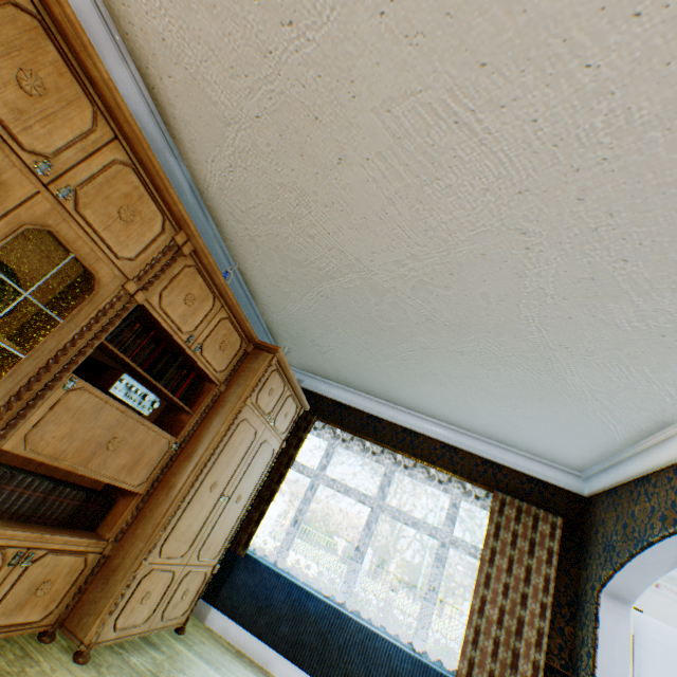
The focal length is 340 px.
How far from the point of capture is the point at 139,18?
1.98 meters

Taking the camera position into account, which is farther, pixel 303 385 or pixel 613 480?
pixel 303 385

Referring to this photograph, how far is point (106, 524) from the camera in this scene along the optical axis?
2590 mm

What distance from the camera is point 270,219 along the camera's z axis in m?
2.87

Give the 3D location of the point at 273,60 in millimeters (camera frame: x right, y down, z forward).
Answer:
(-354, -1512, 1843)

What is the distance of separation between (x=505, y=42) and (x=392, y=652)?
192 inches

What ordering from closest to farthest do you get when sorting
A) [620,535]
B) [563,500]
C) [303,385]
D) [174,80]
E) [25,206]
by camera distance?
[25,206]
[174,80]
[620,535]
[563,500]
[303,385]

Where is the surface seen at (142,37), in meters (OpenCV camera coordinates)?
(-1.20, -1.84, 2.06)

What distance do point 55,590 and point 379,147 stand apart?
3.48 m

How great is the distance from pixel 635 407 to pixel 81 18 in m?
4.70

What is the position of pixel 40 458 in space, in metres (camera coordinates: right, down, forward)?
(-1.67, 0.67, 1.89)

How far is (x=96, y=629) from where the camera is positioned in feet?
7.52

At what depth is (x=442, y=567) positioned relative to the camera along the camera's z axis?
3912 millimetres

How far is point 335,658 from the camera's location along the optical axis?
3.49 metres

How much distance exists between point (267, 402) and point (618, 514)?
3630 mm

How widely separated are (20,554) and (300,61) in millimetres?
3142

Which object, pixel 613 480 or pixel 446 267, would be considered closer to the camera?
pixel 446 267

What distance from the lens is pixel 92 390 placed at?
205cm

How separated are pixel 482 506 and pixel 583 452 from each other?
1326 millimetres

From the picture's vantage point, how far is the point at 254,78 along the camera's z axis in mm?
1967

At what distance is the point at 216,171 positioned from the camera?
270cm

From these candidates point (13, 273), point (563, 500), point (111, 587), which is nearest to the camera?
point (13, 273)

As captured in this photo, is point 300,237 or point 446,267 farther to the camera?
point 300,237
